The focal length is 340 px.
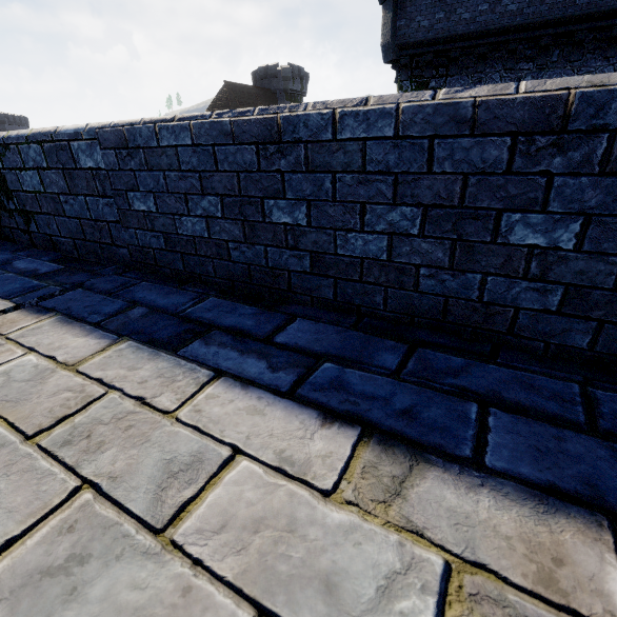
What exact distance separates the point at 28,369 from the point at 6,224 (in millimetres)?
2907

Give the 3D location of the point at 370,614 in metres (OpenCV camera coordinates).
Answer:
(0.12, 0.61, 0.68)

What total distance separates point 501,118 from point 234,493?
1.50 m

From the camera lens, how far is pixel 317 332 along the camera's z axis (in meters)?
1.69

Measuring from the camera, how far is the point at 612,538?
2.60ft

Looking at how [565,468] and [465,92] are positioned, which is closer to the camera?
[565,468]

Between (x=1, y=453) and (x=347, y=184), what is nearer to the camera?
(x=1, y=453)

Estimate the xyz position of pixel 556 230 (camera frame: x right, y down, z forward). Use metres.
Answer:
(0.92, -0.29, 1.23)

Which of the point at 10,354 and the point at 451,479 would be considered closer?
the point at 451,479

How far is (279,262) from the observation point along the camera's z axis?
75.9 inches

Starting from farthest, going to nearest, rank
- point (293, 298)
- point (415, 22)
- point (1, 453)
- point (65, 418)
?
point (415, 22) > point (293, 298) > point (65, 418) > point (1, 453)

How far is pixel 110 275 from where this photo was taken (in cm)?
253

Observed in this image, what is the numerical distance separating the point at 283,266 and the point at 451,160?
1.00 meters

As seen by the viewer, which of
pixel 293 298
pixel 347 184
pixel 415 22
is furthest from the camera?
pixel 415 22

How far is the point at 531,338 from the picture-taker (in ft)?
4.68

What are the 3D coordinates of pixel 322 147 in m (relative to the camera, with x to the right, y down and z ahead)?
(0.07, -0.74, 1.53)

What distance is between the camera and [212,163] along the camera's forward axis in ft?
6.16

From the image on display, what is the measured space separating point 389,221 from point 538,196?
0.57 m

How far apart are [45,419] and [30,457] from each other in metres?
0.20

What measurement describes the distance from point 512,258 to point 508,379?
0.48m

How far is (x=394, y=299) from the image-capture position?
65.7 inches

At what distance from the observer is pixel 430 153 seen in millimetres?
1330

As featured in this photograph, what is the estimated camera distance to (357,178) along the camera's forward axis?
4.96 ft
